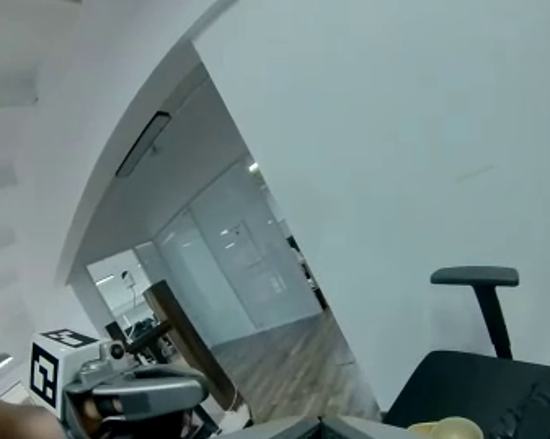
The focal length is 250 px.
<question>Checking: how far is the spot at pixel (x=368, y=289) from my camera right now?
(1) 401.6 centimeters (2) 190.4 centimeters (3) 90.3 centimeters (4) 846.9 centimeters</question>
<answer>3</answer>
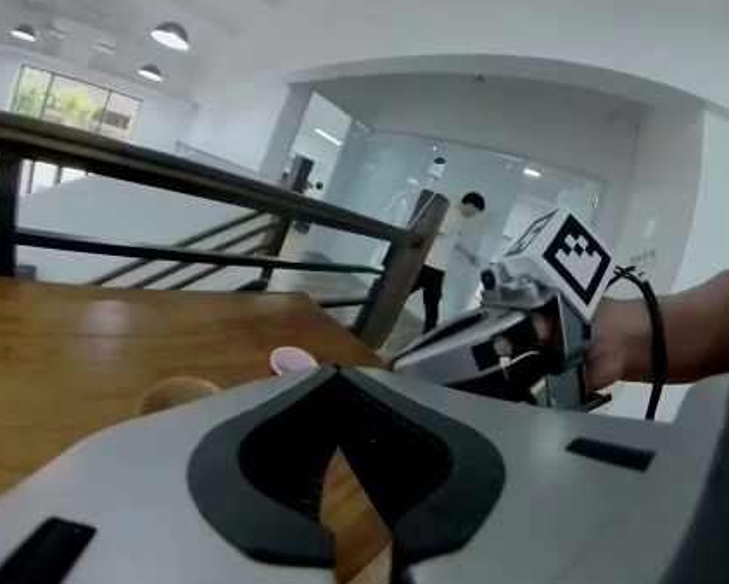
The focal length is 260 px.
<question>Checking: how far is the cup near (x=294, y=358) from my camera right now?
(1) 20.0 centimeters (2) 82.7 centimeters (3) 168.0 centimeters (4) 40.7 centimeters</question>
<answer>4</answer>
